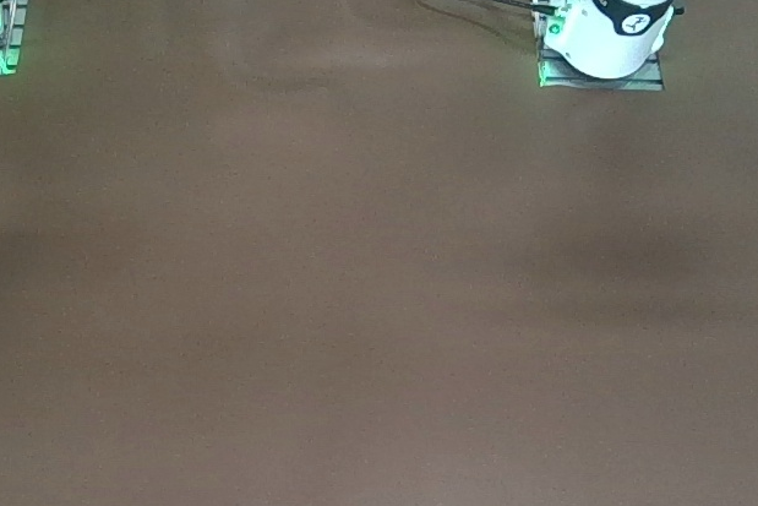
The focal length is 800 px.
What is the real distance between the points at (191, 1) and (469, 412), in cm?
77.3
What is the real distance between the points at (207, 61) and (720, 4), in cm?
83.8
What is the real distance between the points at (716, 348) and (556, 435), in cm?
26.8
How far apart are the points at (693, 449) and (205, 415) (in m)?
0.653
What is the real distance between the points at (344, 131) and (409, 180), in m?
0.124
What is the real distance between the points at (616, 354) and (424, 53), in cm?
54.5
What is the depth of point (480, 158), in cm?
119.6
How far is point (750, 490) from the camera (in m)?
1.047
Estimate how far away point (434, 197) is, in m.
1.177
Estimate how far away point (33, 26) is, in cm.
127.4
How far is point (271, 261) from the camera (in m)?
1.146
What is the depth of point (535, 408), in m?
1.077
